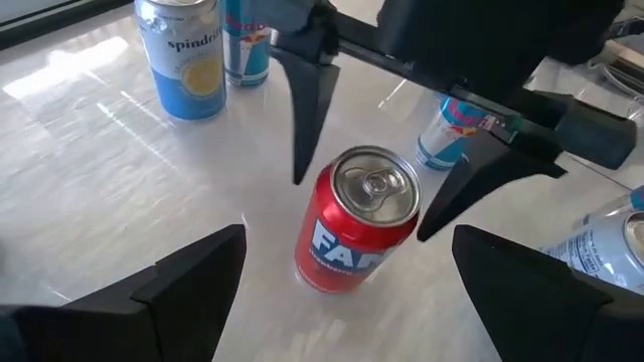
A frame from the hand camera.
fingertips—the red can distance? I need it in cm. Tell me briefly.
Looks like 7 centimeters.
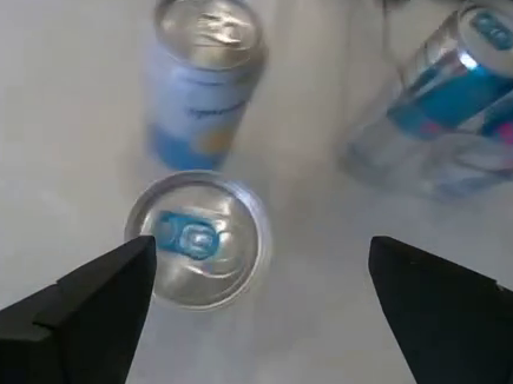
fingertips—the light-blue lemon can located at 205,72 distance? I need it in cm. Tell me briefly.
Looks like 10 centimeters.
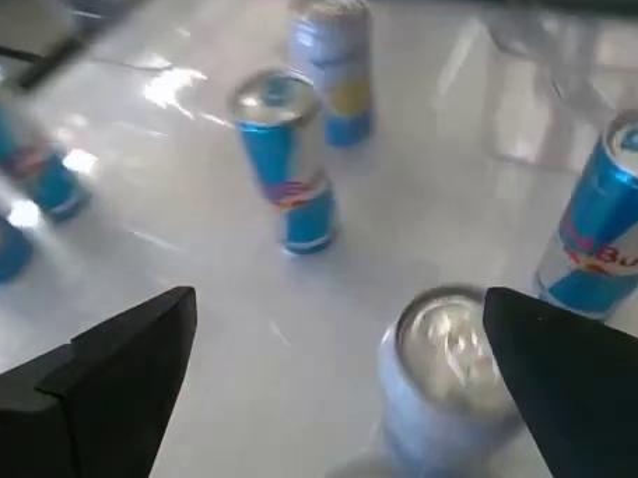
fingertips—the blue can located at 627,215 distance? I need it in cm. Tell me briefly.
Looks like 17 centimeters.
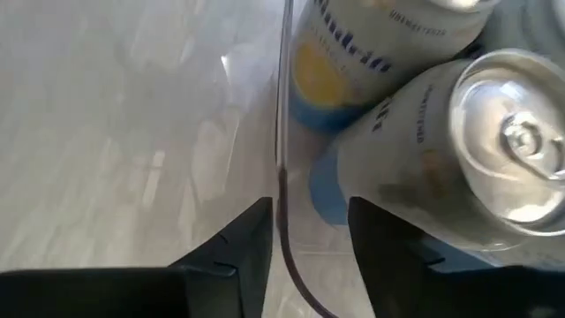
fingertips—the blue can located at 459,168 distance? I need it in cm. Tell me briefly.
Looks like 5 centimeters.
